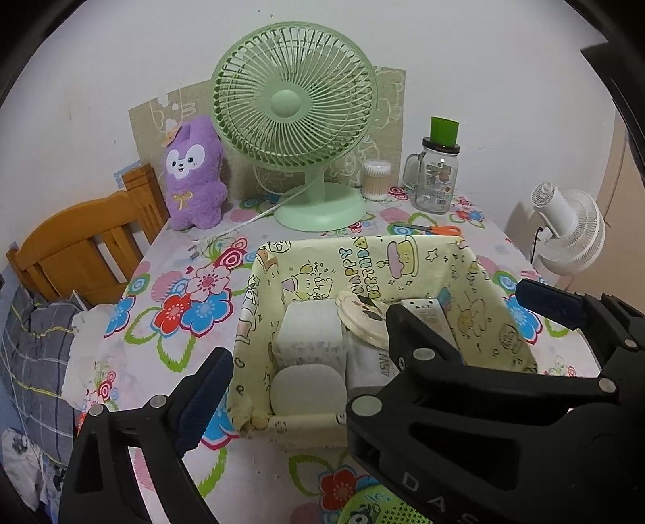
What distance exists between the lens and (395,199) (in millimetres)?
485

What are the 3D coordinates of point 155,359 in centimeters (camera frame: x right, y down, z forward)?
(-20.2, 9.3, 23.6)

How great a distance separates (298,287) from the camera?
24.3 cm

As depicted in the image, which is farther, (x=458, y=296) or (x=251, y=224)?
(x=251, y=224)

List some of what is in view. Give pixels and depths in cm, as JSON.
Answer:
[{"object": "white foam block", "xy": [311, 327], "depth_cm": 19.9}]

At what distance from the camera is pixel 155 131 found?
366mm

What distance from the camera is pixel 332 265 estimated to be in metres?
0.225

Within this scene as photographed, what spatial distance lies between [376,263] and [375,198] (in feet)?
0.977

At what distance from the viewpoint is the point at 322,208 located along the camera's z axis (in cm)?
41.6

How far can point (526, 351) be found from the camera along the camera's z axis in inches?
4.87

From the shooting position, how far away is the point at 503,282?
0.303 m

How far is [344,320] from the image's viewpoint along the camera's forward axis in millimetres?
203

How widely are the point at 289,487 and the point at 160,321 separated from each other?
0.845ft

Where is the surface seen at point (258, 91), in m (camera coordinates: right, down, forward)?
(-0.078, -0.222, 0.219)

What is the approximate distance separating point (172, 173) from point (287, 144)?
0.262 m

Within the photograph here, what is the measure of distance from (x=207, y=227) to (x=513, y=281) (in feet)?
1.788

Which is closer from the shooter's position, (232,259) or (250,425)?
(250,425)

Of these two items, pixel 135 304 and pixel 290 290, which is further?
pixel 135 304
